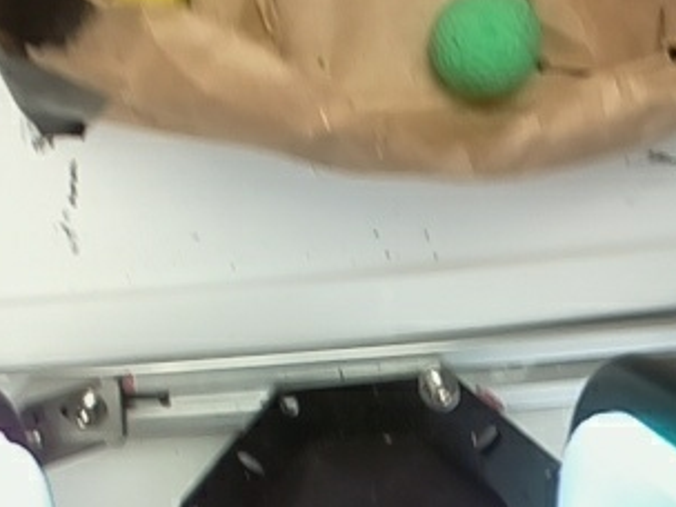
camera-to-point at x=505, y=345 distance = 309 millimetres
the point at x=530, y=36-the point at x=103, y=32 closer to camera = the point at x=103, y=32
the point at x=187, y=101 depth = 171 millimetres
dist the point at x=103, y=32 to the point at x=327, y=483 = 182 millimetres
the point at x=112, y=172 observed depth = 293 millimetres
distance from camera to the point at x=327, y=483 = 273 millimetres
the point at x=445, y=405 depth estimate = 300 millimetres
